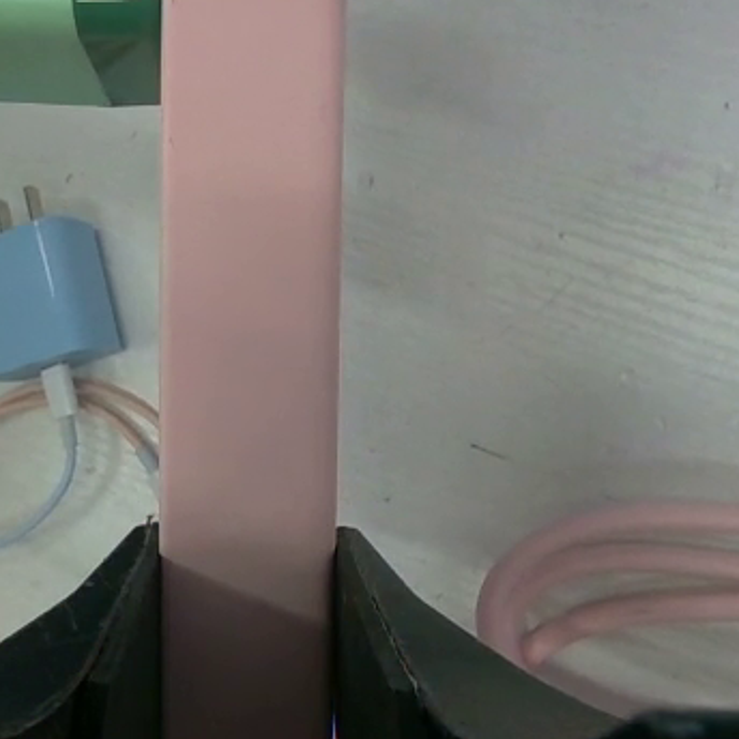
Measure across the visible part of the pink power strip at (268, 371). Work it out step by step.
True span ≈ 2.6 cm
Opposite edges: (162, 370), (338, 372)
Span in the image = √((338 − 162)² + (372 − 370)²) = 176 px
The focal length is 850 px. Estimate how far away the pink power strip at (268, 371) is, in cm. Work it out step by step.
Distance from the camera = focal length × true span / span in the image = 850 × 2.6 / 176 = 12.6 cm
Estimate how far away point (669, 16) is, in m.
0.206
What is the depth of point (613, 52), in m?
0.211
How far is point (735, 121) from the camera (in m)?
0.202
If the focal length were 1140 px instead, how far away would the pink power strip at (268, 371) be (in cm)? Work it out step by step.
Distance from the camera = focal length × true span / span in the image = 1140 × 2.6 / 176 = 16.8 cm
